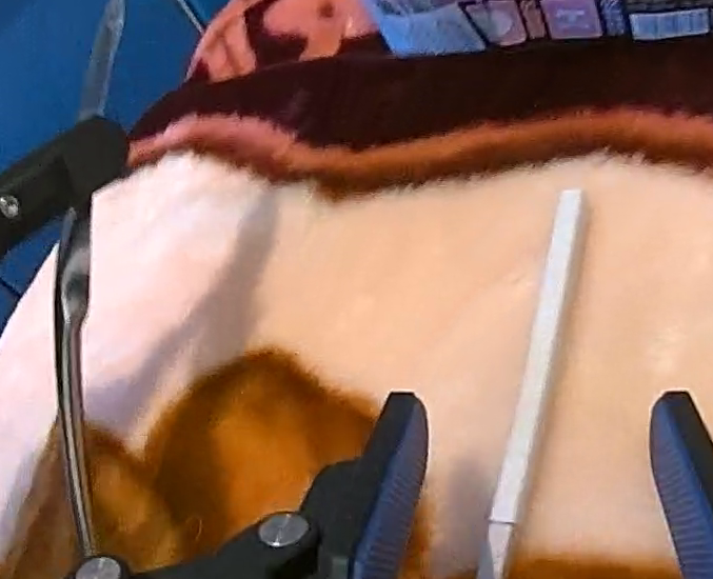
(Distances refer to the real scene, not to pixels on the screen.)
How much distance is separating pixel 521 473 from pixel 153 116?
319 millimetres

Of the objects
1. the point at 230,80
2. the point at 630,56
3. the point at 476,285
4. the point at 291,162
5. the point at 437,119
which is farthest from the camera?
the point at 230,80

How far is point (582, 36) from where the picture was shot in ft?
0.67

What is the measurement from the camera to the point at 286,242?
223 mm

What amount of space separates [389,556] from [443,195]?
0.12 m

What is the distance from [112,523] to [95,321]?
0.10 m

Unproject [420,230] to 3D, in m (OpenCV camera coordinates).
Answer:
(0.019, -0.018, 0.191)

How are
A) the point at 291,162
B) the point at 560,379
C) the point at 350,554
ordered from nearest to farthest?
the point at 350,554, the point at 560,379, the point at 291,162

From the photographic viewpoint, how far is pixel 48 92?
2.121ft

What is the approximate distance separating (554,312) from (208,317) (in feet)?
0.41

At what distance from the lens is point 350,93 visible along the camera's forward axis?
261 millimetres

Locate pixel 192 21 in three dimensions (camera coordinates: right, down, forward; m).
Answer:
(-0.212, -0.309, 0.714)

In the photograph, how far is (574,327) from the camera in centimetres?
14.7

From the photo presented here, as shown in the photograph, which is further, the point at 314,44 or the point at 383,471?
the point at 314,44

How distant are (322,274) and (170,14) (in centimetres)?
62.0

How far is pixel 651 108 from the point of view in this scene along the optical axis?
17.0cm

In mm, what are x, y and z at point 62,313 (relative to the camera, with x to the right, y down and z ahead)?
(-83, 8, 168)

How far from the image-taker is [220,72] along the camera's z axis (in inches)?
15.59

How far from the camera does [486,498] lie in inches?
5.34

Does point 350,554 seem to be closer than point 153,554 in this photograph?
Yes

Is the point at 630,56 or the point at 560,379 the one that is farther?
the point at 630,56

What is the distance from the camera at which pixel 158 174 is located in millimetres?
315

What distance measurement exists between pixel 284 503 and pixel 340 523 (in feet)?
0.27
